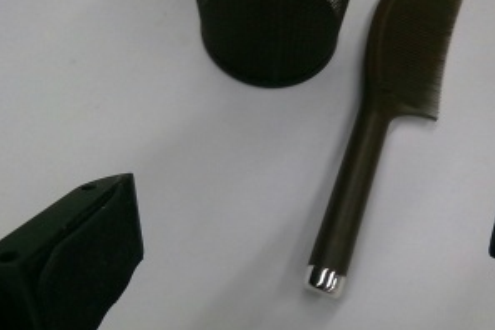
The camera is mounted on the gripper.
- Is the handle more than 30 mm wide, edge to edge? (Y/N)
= N
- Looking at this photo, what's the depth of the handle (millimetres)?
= 164
